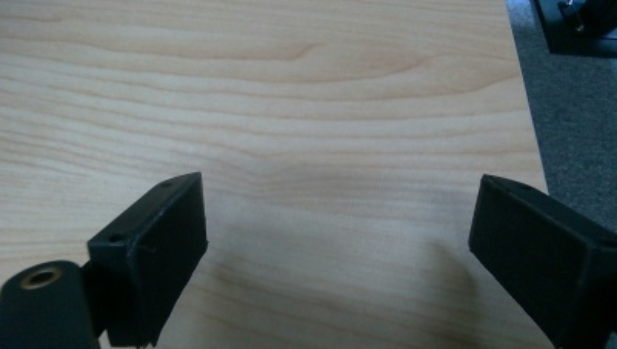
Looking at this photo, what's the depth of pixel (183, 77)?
14.8 centimeters
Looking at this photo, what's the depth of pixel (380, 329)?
9.7 centimeters
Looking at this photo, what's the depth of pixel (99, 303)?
6.2 centimeters
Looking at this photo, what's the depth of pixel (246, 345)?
9.5 centimeters
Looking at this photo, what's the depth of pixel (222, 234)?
11.1 centimeters
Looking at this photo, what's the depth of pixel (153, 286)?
6.6 centimeters
